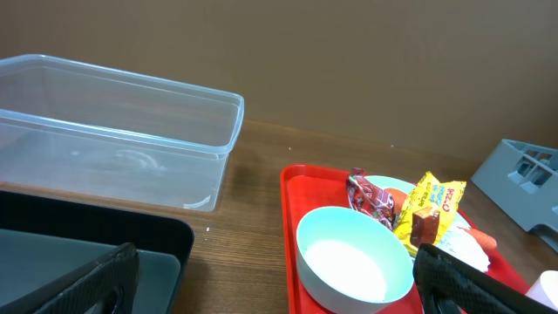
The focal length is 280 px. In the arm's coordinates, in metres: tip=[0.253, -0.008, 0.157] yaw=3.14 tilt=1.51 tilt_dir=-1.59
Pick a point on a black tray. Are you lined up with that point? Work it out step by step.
Black tray: pixel (57, 232)
Spot straight below the gripper: below the picture
Error right in the picture ~ -0.183 m
Error up in the picture ~ 0.134 m
Picture right, in the arm's axes = (cos(yaw), sin(yaw)) = (cos(3.14), sin(3.14)) = (-1.000, 0.002)
Picture up, in the arm's axes = (-sin(yaw), cos(yaw)) = (-0.002, -1.000)
Move = error right * picture right + error up * picture up = -0.183 * (-1.000, 0.002) + 0.134 * (-0.002, -1.000) = (0.183, -0.134) m
Goal = tip + move = (0.253, -0.008) + (0.183, -0.134) = (0.436, -0.142) m
Length of the move = sqrt(0.183**2 + (-0.134)**2) = 0.227 m
Lined up (within 0.02 m)? 0.227 >= 0.02, so no
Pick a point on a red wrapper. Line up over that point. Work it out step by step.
Red wrapper: pixel (370, 200)
Spot straight below the gripper: below the picture
Error right in the picture ~ 0.158 m
Error up in the picture ~ 0.239 m
Picture right, in the arm's axes = (cos(yaw), sin(yaw)) = (cos(3.14), sin(3.14)) = (-1.000, 0.002)
Picture up, in the arm's axes = (-sin(yaw), cos(yaw)) = (-0.002, -1.000)
Move = error right * picture right + error up * picture up = 0.158 * (-1.000, 0.002) + 0.239 * (-0.002, -1.000) = (-0.158, -0.239) m
Goal = tip + move = (0.253, -0.008) + (-0.158, -0.239) = (0.095, -0.247) m
Length of the move = sqrt((-0.158)**2 + (-0.239)**2) = 0.287 m
Lined up before the move (within 0.02 m)? 0.287 >= 0.02, so no
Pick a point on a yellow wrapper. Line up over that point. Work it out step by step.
Yellow wrapper: pixel (429, 210)
Spot straight below the gripper: below the picture
Error right in the picture ~ 0.201 m
Error up in the picture ~ 0.188 m
Picture right, in the arm's axes = (cos(yaw), sin(yaw)) = (cos(3.14), sin(3.14)) = (-1.000, 0.002)
Picture up, in the arm's axes = (-sin(yaw), cos(yaw)) = (-0.002, -1.000)
Move = error right * picture right + error up * picture up = 0.201 * (-1.000, 0.002) + 0.188 * (-0.002, -1.000) = (-0.201, -0.188) m
Goal = tip + move = (0.253, -0.008) + (-0.201, -0.188) = (0.052, -0.196) m
Length of the move = sqrt((-0.201)**2 + (-0.188)**2) = 0.275 m
Lined up before the move (within 0.02 m)? 0.275 >= 0.02, so no
